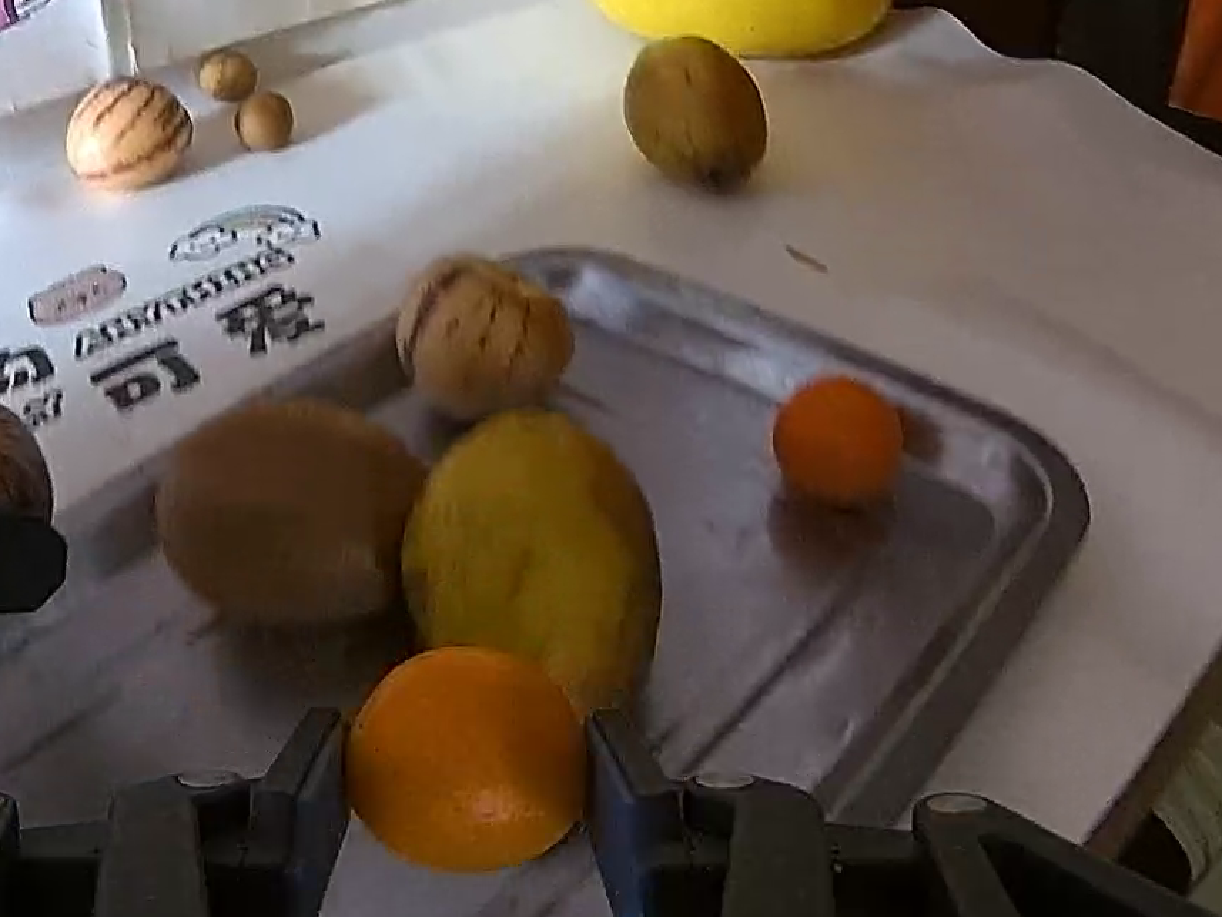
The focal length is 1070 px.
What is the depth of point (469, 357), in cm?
27.0
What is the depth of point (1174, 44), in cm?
61.5
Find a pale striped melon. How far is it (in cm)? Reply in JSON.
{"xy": [130, 134], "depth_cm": 40.6}
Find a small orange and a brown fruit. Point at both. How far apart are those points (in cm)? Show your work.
Small orange: pixel (836, 441), depth ≈ 24.5 cm
Brown fruit: pixel (291, 529), depth ≈ 22.1 cm
Gap in the image plane ≈ 12.6 cm
Depth gap = 24.5 - 22.1 = 2.4 cm
Total distance = √(gap in the image plane² + depth gap²) = √(12.6² + 2.4²) = 12.8 cm
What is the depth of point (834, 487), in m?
0.247
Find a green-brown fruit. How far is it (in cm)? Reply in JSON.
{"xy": [693, 113], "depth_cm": 36.6}
